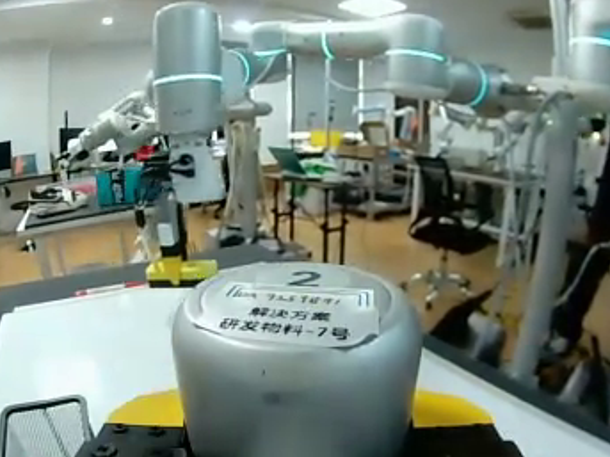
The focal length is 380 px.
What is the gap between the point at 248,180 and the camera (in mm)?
2469

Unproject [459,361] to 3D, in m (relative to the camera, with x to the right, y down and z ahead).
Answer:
(0.207, 0.178, 0.452)

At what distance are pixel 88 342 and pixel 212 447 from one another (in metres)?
0.53

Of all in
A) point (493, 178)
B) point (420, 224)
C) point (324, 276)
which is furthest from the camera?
point (493, 178)

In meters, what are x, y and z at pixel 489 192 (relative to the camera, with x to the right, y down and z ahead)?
(1.832, -0.354, 3.410)

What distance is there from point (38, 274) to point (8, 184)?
1.71 m

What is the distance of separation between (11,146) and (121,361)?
4928 mm

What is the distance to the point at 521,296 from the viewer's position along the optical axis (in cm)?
228.5

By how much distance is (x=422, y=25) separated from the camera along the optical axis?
0.66 meters

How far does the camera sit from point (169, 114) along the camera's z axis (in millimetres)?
463

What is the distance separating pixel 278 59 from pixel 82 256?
2.91 metres

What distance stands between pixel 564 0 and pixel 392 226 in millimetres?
3530

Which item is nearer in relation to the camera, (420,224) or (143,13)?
(420,224)

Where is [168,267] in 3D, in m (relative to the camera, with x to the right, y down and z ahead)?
(-0.200, 0.057, 0.523)

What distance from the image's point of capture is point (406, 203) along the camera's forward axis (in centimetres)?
479.1

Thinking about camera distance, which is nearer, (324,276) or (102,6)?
(324,276)

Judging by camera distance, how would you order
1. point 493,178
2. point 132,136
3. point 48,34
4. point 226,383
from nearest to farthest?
point 226,383, point 132,136, point 493,178, point 48,34

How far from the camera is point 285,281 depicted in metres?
0.08

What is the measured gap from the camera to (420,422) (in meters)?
0.08

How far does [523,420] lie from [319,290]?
40.1 cm

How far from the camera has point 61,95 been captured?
3.95 m

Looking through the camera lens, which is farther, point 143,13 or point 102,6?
point 143,13

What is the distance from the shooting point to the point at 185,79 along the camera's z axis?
0.45m
